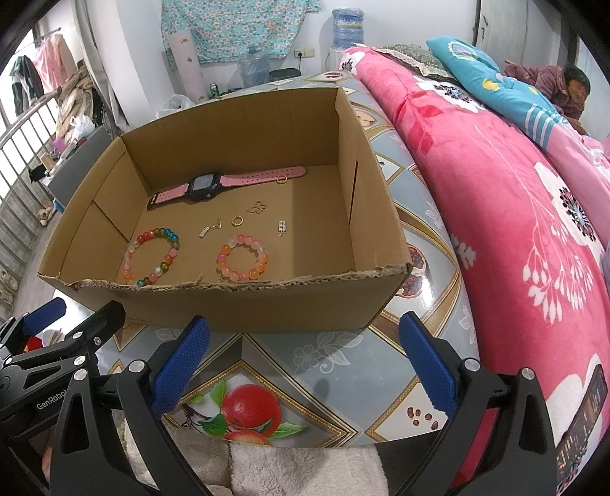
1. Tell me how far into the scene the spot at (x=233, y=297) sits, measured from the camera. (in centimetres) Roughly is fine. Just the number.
11
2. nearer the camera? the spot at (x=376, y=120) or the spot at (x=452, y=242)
spot at (x=452, y=242)
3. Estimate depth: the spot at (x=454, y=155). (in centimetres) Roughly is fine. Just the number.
28
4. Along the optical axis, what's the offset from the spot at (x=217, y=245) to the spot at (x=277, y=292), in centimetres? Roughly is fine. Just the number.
-14
